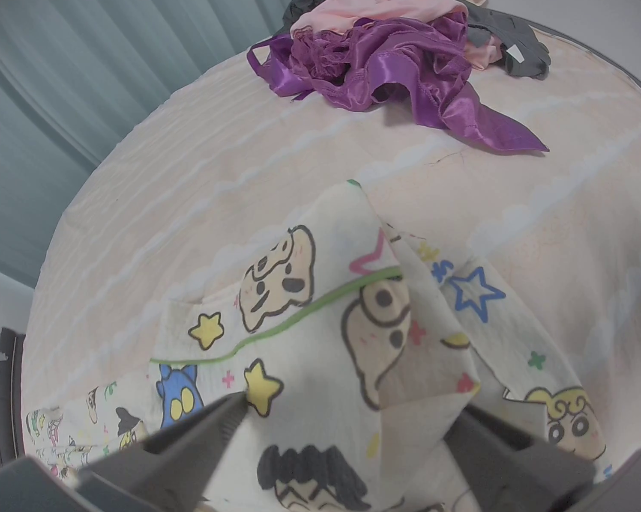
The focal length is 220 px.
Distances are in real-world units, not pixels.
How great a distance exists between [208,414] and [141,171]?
44.2 cm

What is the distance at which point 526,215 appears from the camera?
96mm

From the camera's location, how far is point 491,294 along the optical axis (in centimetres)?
8.5

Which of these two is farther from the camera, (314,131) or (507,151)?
(314,131)

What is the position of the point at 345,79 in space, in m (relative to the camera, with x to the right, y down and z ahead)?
(0.022, -0.167, 0.180)

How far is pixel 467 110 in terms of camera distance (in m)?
0.13

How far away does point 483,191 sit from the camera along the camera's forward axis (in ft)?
0.36

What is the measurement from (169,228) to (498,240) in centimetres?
25.5

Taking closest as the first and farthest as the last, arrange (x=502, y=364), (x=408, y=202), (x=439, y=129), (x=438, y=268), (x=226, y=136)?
(x=502, y=364)
(x=438, y=268)
(x=408, y=202)
(x=439, y=129)
(x=226, y=136)

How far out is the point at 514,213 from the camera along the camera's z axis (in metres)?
0.10

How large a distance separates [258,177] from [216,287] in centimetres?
9.6

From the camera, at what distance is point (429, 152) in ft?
0.45

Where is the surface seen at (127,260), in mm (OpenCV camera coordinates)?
(-209, 0, 197)

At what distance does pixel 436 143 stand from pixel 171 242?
8.93 inches

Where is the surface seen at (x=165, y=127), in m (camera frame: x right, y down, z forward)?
(-0.364, -0.310, 0.428)

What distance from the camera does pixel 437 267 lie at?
0.321 ft

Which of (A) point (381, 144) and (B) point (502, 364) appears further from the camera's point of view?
(A) point (381, 144)

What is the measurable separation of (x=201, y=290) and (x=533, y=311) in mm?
190

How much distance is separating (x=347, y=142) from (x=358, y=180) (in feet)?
0.15

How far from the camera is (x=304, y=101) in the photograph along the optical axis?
22.9 cm

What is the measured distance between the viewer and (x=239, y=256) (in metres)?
0.14

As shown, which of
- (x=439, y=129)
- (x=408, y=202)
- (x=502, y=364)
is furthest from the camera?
(x=439, y=129)

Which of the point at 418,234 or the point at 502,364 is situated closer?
the point at 502,364
